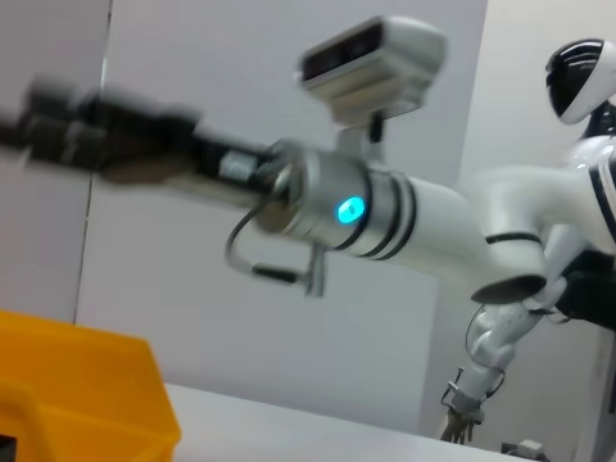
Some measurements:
sensor-to-point at column 221, row 221 distance: 84.8 centimetres
farther target (the point at column 111, row 431, the point at column 135, row 64): the point at column 135, row 64
the point at column 139, row 443 distance to camera: 52.2 centimetres
range to the point at column 508, row 419: 259.4 centimetres
